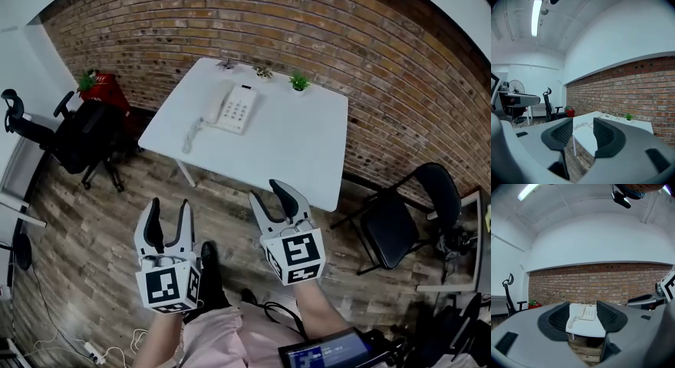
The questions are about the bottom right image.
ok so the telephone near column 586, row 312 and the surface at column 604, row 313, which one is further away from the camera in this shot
the telephone near column 586, row 312

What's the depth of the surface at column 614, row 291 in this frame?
76.6 centimeters

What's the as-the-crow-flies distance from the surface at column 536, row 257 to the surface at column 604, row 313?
180.9 centimeters

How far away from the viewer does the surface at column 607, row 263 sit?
86.6 centimeters

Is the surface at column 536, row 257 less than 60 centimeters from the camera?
no

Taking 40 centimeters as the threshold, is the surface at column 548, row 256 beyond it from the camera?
yes

